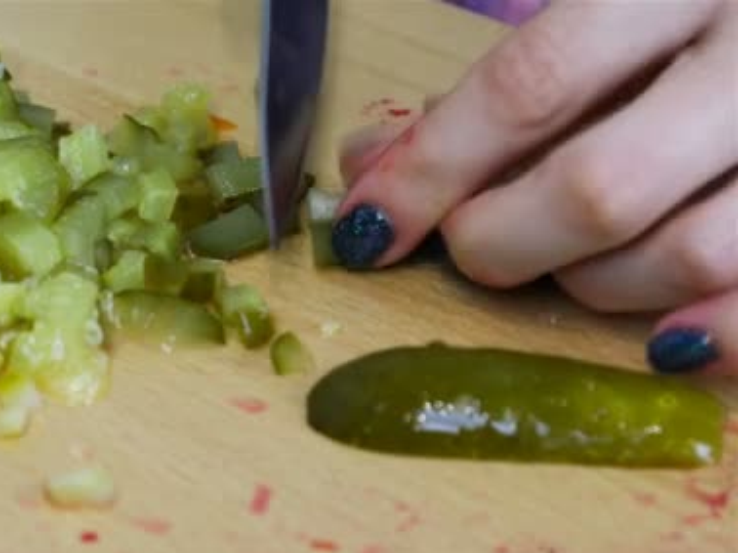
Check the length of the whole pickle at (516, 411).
approximately 0.070 meters

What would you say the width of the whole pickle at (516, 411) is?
approximately 0.018 meters

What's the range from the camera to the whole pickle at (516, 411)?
approximately 0.417 meters

